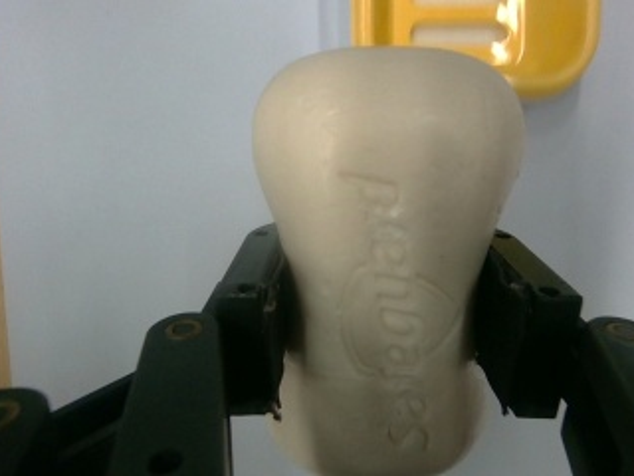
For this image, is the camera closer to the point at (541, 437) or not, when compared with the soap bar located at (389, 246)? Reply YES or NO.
NO.
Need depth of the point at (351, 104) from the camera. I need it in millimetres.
Approx. 61 mm.
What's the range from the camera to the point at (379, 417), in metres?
Approx. 0.074 m.
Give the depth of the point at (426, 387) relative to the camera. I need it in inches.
Approx. 2.9 in.
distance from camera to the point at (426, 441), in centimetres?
Approx. 7.6 cm.
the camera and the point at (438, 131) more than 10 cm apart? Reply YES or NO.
NO.
